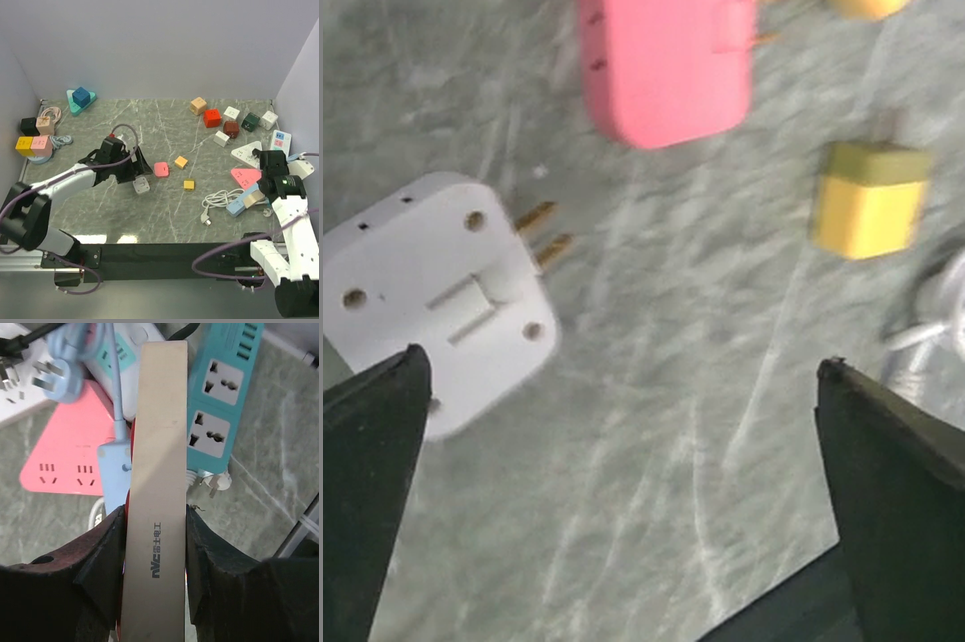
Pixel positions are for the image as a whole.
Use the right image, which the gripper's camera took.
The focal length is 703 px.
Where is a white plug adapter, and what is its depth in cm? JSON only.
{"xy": [432, 292], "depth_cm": 18.3}
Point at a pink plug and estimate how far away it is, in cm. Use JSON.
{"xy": [665, 22], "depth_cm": 19.7}
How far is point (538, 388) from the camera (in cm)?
23.8
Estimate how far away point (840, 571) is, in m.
0.429
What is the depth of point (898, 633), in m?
0.102
